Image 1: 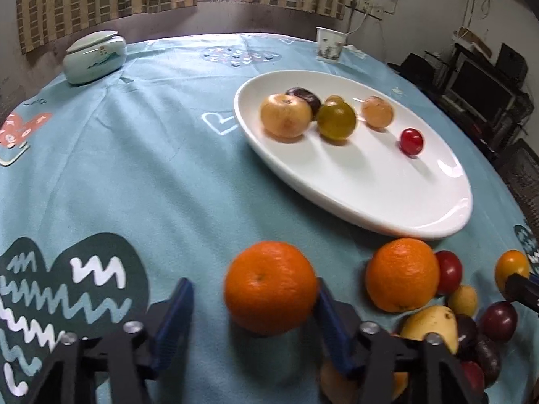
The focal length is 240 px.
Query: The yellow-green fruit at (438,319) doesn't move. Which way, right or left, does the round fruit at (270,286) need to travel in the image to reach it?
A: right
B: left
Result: A
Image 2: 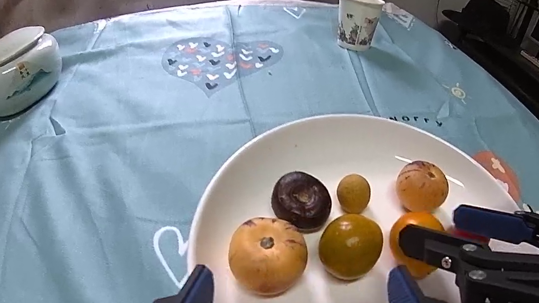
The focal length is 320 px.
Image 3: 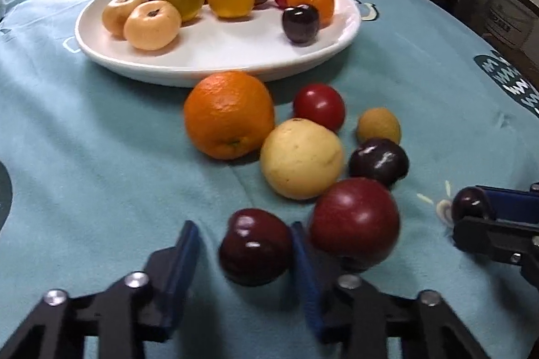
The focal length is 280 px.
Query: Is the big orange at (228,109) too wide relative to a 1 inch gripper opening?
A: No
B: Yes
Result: B
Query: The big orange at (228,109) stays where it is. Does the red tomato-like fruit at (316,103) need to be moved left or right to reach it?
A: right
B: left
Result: B
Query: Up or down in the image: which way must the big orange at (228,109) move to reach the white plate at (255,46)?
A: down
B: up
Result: B
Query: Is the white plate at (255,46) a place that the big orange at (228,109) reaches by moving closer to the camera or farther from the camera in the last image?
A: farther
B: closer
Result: A
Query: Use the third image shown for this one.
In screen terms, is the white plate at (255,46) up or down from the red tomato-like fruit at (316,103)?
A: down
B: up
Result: B
